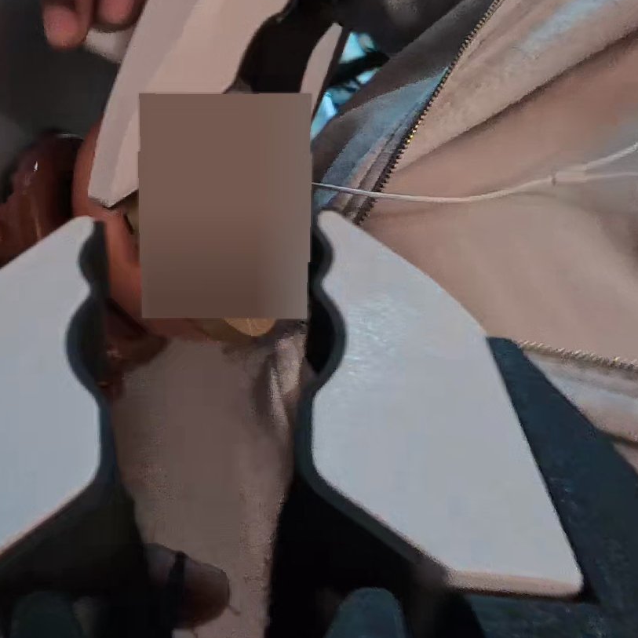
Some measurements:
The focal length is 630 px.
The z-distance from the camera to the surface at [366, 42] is 46.5 cm.
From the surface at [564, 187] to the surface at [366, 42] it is 23.1 cm.
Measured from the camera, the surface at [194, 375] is 27.2 cm away.
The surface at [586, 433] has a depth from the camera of 8.5 cm.
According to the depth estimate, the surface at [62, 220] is 16.5 cm from the camera.
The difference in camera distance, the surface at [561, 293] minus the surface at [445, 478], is 21.1 cm.
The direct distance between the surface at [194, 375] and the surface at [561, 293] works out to 15.9 cm.
